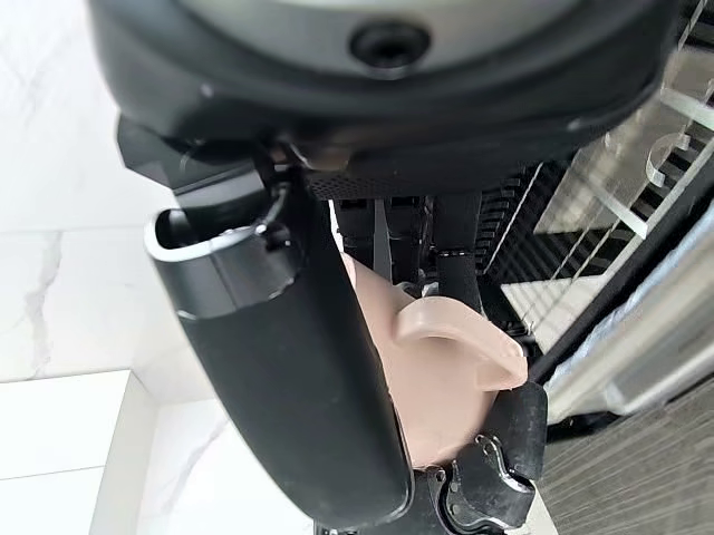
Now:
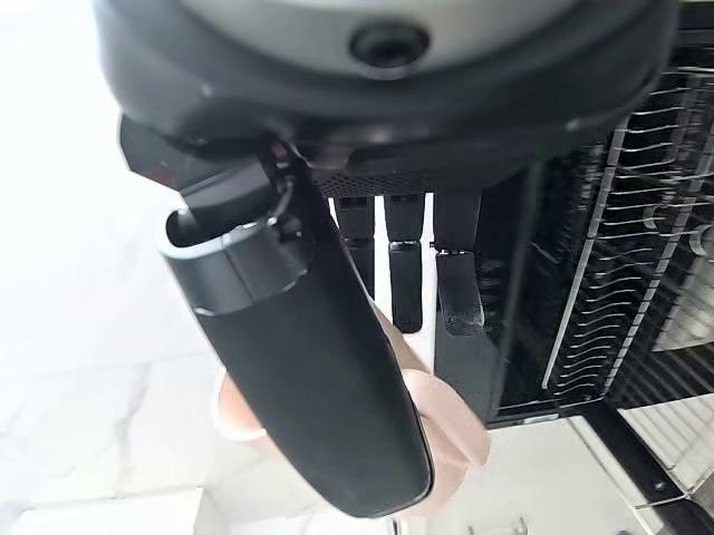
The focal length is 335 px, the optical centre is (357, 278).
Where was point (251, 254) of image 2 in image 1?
moved
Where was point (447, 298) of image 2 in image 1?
moved
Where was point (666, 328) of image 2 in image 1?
[544, 213]
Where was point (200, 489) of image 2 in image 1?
[127, 372]
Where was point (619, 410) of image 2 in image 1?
[501, 286]
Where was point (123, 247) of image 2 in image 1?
[20, 89]
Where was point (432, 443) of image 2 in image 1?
hidden
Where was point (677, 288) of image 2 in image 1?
[558, 175]
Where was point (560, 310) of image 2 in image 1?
hidden
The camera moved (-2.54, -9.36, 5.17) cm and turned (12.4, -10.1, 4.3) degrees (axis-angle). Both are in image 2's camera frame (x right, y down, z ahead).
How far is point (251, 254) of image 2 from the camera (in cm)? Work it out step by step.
In image 1: it moved, so can't triangulate
Depth by eye ≈ 6.2 cm
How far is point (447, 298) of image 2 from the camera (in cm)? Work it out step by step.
In image 1: it moved, so can't triangulate
Depth by eye ≈ 14.6 cm
